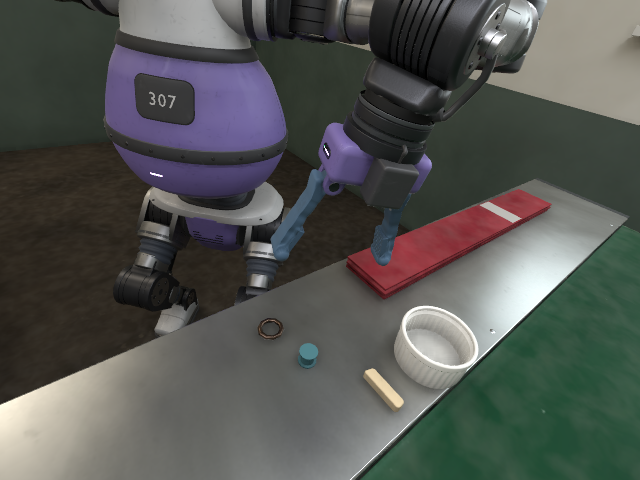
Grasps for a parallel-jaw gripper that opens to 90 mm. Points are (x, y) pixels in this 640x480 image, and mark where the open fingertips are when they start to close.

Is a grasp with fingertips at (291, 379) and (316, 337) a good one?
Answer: Yes

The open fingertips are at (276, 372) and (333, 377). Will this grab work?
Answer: No

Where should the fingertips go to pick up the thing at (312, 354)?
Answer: [[289, 355], [324, 363]]

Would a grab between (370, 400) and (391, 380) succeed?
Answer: Yes

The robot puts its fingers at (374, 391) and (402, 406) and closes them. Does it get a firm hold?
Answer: No

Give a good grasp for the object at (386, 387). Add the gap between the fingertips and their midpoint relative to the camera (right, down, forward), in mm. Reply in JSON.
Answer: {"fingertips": [[371, 400], [392, 383]], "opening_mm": 35, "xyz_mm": [69, 169, 372]}

